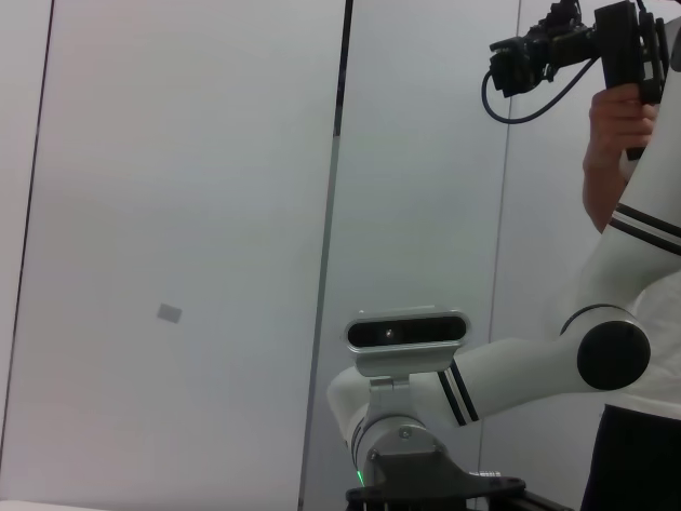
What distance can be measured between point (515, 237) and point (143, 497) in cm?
64.9

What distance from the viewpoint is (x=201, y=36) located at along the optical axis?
2.936 feet

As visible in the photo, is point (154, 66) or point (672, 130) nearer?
point (672, 130)

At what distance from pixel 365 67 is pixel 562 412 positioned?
612 millimetres

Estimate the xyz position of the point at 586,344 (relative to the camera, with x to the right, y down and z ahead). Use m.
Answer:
(0.210, 0.076, 0.570)

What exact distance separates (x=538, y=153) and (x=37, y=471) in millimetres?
840

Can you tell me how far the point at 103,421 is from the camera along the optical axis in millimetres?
876

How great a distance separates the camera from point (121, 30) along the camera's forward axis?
88.1cm

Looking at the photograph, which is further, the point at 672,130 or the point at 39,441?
the point at 39,441

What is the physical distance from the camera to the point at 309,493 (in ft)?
3.02

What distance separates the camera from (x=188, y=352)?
0.89 m

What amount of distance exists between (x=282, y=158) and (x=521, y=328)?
45.0 centimetres

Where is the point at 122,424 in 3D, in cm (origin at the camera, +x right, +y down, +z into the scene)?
(-29.0, 22.5, 88.0)

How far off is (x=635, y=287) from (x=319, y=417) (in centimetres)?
48.5

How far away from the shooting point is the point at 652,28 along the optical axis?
2.180 feet

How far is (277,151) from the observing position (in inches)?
35.90

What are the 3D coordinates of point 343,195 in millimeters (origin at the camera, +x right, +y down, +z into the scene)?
(4, -88, 956)

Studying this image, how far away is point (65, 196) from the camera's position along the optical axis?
34.22 inches

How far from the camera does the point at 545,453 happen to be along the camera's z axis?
3.418 ft

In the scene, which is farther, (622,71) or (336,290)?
(336,290)

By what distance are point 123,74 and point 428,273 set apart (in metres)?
0.51
